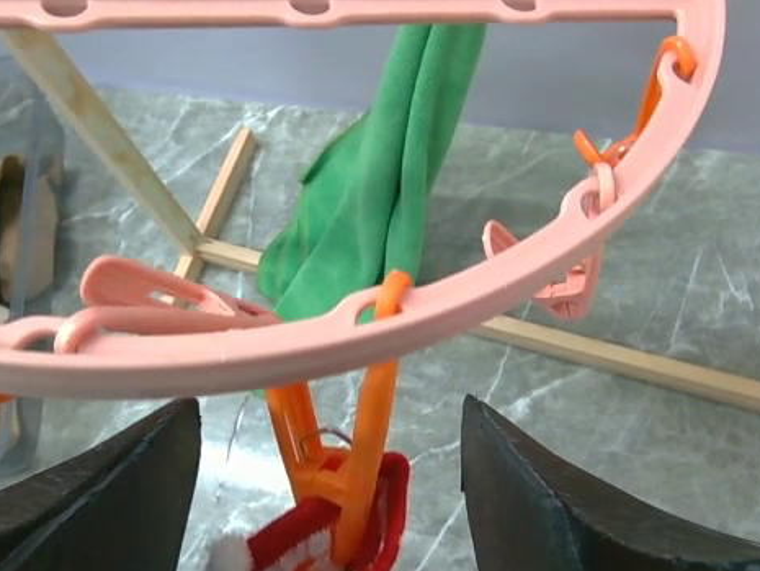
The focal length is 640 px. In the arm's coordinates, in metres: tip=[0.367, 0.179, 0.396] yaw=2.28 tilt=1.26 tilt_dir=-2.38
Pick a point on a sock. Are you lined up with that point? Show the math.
Sock: at (357, 229)
Spot straight below the gripper: (325, 413)
Offset right in the image: about -0.038 m, after correcting for the viewing angle (in raw pixels, the point is right of the landing spot)
Offset up in the image: about 0.217 m
Image right, in the arm's axes = (cos(yaw), sin(yaw)) = (cos(2.28), sin(2.28)) = (-0.651, 0.759)
Image up, in the arm's axes = (-sin(yaw), cos(yaw)) = (-0.759, -0.651)
Move = offset right * image right + offset up * image up = -0.038 * (-0.651, 0.759) + 0.217 * (-0.759, -0.651) = (-0.140, -0.170) m
New position = tip + move = (0.367, 0.179) + (-0.140, -0.170) = (0.227, 0.009) m
Distance to move = sqrt((-0.140)^2 + (-0.170)^2) = 0.220 m
Lined up (within 0.02 m)? 0.220 >= 0.02, so no
